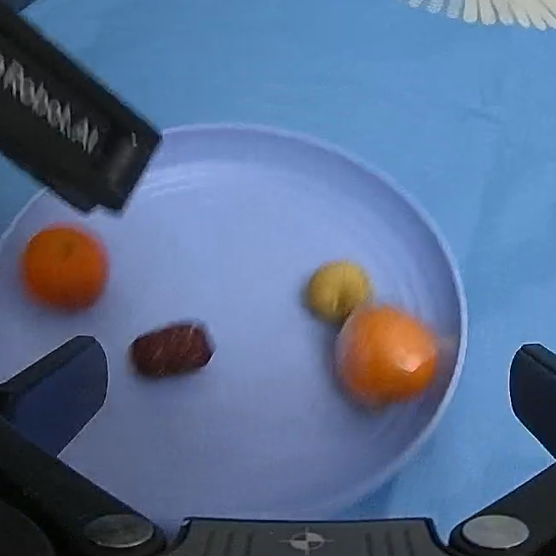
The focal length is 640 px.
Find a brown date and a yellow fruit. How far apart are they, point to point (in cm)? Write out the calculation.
Brown date: at (171, 350), depth ~ 23.6 cm
Yellow fruit: at (338, 292), depth ~ 25.5 cm
Gap across the image ~ 6.7 cm
Depth gap = 25.5 - 23.6 = 1.9 cm
Total distance = sqrt(gap across the image**2 + depth gap**2) = sqrt(6.7**2 + 1.9**2) = 7.0 cm
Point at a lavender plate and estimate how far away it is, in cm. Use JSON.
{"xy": [229, 443], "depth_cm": 22.3}
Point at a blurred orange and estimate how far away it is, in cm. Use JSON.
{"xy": [387, 357], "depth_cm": 22.4}
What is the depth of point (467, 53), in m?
0.425
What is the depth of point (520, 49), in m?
0.431
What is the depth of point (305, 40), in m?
0.425
